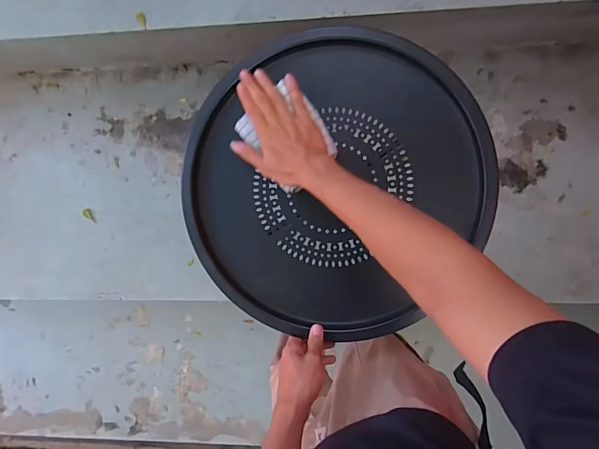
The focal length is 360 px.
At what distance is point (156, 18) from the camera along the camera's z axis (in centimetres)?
74.1

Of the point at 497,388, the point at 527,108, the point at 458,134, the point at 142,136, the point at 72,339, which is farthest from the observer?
the point at 72,339

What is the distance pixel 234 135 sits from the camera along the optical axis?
0.544 meters

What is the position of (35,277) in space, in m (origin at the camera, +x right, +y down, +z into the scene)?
(-0.804, 0.162, 1.107)

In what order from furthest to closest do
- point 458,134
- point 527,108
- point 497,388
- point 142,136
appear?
point 142,136
point 527,108
point 458,134
point 497,388

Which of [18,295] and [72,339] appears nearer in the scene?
[18,295]

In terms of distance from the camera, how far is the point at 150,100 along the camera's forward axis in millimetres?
1041

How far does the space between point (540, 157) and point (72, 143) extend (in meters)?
1.314

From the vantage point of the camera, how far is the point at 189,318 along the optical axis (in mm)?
1385

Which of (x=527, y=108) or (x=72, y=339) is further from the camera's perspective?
(x=72, y=339)

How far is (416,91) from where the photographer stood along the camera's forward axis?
0.532m

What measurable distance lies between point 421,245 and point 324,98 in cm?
32.5

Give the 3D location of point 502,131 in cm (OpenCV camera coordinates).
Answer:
(53.9, -24.7, 96.6)

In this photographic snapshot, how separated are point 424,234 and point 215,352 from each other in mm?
1248

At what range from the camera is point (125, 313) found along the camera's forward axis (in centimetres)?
140.8

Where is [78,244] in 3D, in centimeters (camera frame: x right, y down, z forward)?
(-66.2, 6.1, 109.2)

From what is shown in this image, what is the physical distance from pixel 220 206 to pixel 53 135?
83.7 centimetres

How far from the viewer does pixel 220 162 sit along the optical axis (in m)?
0.550

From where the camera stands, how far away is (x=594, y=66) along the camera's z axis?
0.969m

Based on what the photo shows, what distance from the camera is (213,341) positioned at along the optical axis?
1.394m

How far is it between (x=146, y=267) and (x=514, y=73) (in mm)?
1137

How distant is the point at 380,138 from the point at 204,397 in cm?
127.7
